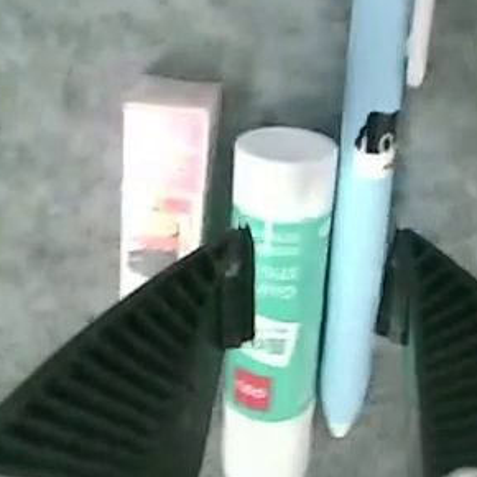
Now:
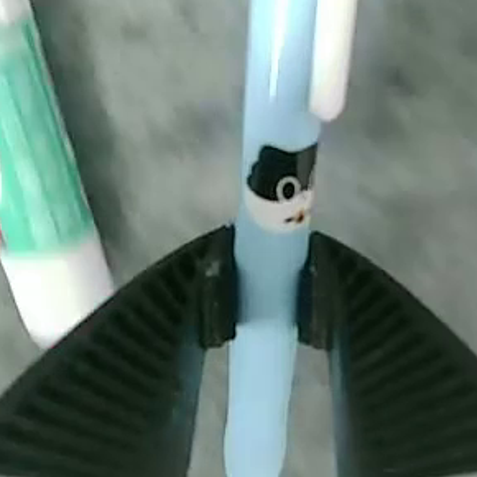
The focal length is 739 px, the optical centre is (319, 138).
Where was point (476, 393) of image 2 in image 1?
on the gripper
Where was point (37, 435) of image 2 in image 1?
on the gripper
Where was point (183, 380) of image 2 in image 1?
on the gripper
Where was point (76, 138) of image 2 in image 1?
hidden
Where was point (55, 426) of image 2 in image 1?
on the gripper
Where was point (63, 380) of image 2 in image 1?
on the gripper
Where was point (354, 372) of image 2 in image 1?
on the gripper
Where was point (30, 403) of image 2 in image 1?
on the gripper
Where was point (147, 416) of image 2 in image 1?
on the gripper
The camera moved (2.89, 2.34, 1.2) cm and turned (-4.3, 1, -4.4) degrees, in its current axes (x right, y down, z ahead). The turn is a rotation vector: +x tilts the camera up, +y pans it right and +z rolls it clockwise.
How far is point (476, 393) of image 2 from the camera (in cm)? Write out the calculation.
In image 1: it moves with the camera, so can't triangulate
Estimated depth: about 9.3 cm
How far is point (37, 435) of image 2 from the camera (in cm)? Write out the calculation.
In image 1: it moves with the camera, so can't triangulate
Estimated depth: about 8.3 cm
